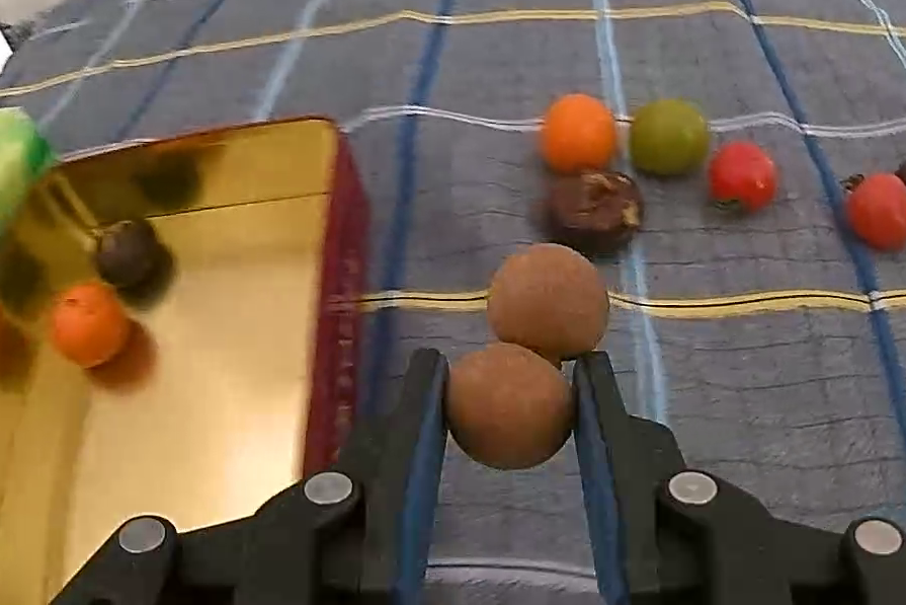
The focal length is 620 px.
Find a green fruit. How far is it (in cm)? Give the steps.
Position in the image: (670, 129)
Endpoints: (630, 137), (708, 137)
Size in pixels = 708 - 630 = 78 px
Actual size ≈ 3.5 cm
Depth = focal length * actual size / size in pixels = 620 * 3.5 / 78 = 27.8 cm
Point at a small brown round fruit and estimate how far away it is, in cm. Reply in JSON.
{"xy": [507, 398], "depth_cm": 10.3}
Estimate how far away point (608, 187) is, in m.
0.252
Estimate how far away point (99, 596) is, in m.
0.049
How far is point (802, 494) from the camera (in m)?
0.180
